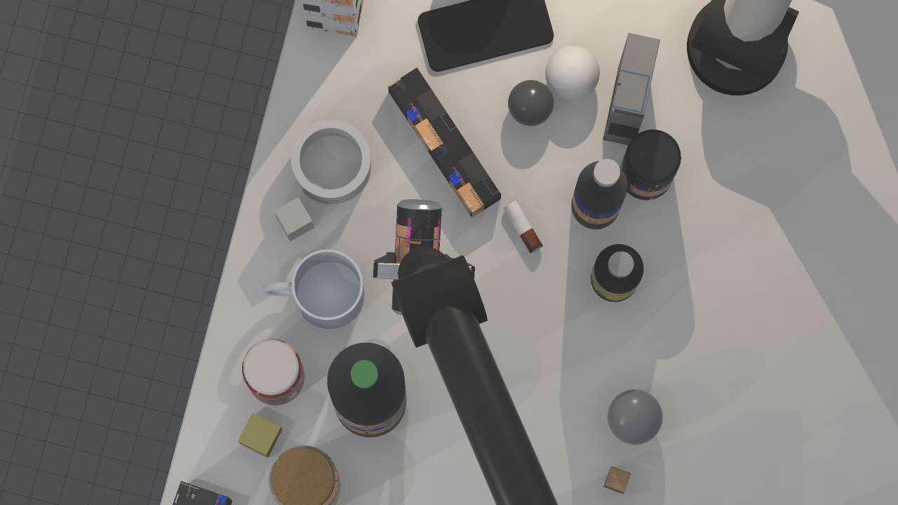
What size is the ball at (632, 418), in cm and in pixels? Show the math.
Real size ~ 6.5 cm
Edges: (615, 436), (654, 397)
Size in the image = sqrt((654 - 615)**2 + (436 - 397)**2) = 55 px
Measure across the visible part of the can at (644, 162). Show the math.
Real size ~ 6.4 cm
Edges: (625, 153), (674, 176)
Size in the image = sqrt((674 - 625)**2 + (176 - 153)**2) = 54 px
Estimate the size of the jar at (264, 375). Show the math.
Real size ~ 6.9 cm
Edges: (246, 385), (299, 359)
Size in the image = sqrt((299 - 246)**2 + (385 - 359)**2) = 59 px
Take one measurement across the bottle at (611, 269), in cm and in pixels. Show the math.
Real size ~ 5.7 cm
Edges: (595, 262), (638, 283)
Size in the image = sqrt((638 - 595)**2 + (283 - 262)**2) = 48 px
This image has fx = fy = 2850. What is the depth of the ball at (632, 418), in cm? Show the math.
Depth = focal length * real size / size in the image = 2850 * 6.5 / 55 = 336.8 cm
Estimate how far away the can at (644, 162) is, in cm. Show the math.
Depth = focal length * real size / size in the image = 2850 * 6.4 / 54 = 337.8 cm
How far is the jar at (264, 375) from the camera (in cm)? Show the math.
Depth = focal length * real size / size in the image = 2850 * 6.9 / 59 = 333.3 cm
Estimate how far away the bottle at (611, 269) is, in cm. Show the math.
Depth = focal length * real size / size in the image = 2850 * 5.7 / 48 = 338.4 cm
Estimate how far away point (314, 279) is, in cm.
347.5
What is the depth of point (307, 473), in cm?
331.0
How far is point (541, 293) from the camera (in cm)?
347.8
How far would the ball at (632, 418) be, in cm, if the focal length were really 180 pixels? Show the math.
Depth = focal length * real size / size in the image = 180 * 6.5 / 55 = 21.3 cm
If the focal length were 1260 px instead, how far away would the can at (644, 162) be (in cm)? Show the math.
Depth = focal length * real size / size in the image = 1260 * 6.4 / 54 = 149.3 cm
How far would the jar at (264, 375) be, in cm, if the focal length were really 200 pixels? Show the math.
Depth = focal length * real size / size in the image = 200 * 6.9 / 59 = 23.4 cm
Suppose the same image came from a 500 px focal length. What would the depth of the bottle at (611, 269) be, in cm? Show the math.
Depth = focal length * real size / size in the image = 500 * 5.7 / 48 = 59.4 cm
